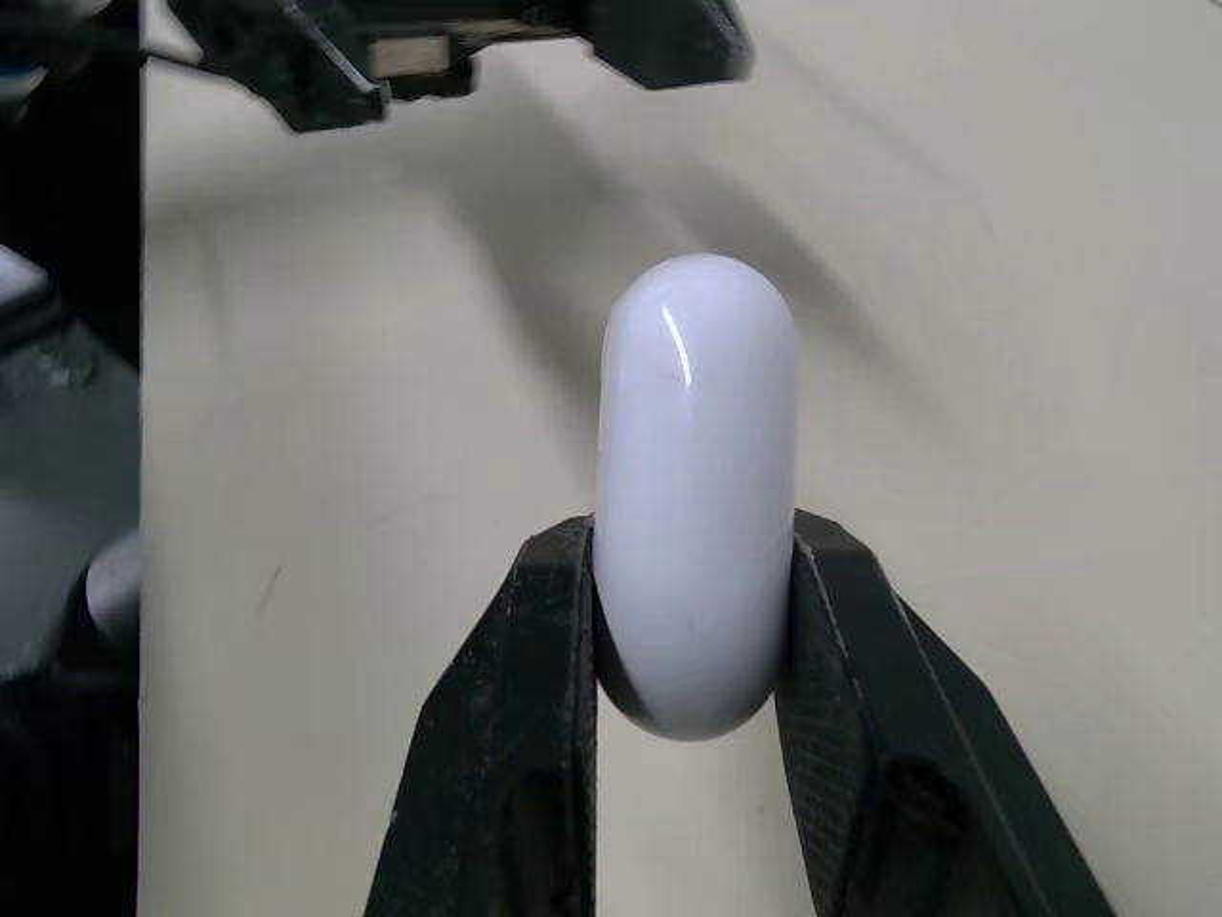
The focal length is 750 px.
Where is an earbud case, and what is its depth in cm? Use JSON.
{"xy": [697, 480], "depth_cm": 7.2}
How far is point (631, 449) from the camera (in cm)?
7.5
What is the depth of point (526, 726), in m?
0.06
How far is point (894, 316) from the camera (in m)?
0.22
